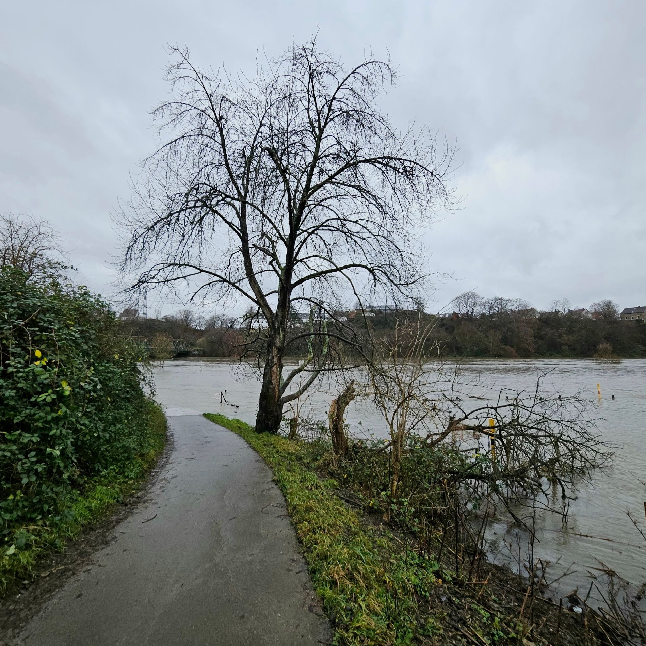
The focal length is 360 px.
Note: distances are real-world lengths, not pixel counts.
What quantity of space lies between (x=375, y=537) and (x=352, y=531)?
28 centimetres

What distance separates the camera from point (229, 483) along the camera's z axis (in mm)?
5733

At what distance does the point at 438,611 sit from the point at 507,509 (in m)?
3.86

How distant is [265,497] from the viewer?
5097 mm

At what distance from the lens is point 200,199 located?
8290mm

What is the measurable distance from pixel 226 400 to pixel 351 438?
1799 cm

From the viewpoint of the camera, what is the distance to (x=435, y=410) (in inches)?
248

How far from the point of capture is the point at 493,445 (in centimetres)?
735

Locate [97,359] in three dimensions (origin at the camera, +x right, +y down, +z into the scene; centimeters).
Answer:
(-369, 60, 604)

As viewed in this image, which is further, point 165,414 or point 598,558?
point 165,414

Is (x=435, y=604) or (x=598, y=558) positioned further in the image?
(x=598, y=558)

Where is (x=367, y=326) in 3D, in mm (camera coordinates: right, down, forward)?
(1107, 98, 8943)

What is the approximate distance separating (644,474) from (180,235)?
527 inches

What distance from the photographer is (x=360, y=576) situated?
3098 millimetres

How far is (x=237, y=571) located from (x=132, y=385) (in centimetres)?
694

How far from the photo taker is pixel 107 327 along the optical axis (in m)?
7.58

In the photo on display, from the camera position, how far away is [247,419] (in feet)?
57.5

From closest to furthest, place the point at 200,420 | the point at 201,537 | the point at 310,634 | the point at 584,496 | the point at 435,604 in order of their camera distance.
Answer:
the point at 310,634
the point at 435,604
the point at 201,537
the point at 584,496
the point at 200,420

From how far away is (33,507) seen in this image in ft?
11.7

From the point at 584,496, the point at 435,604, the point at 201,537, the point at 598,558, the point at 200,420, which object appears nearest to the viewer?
the point at 435,604

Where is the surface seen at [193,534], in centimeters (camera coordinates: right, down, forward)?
(-140, 230, 397)

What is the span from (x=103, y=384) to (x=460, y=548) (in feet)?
19.0

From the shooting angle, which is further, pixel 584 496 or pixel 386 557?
pixel 584 496
